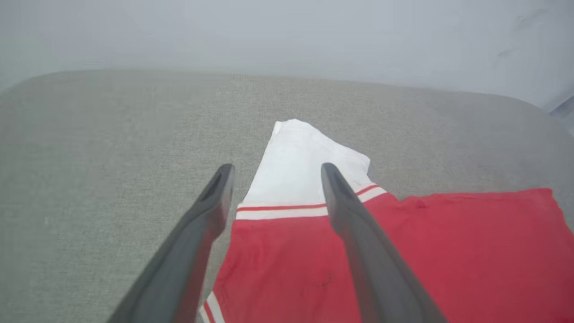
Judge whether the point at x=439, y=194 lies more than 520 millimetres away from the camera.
no
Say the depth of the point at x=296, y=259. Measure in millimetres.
The camera is 200 millimetres from the point at x=296, y=259.
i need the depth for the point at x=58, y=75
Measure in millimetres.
Estimated at 342 millimetres.
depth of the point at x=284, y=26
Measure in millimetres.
502 millimetres.
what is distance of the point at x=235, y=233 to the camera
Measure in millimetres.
Maybe 208 millimetres.
